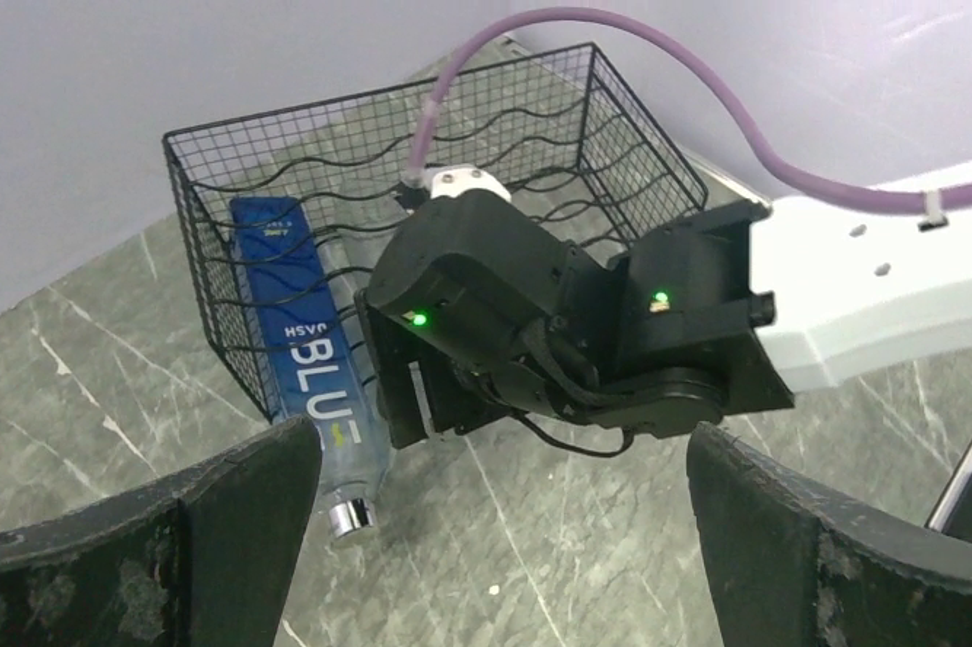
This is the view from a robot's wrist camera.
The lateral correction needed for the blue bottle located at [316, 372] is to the left.
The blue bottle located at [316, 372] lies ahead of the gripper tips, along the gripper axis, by 19.4 centimeters.
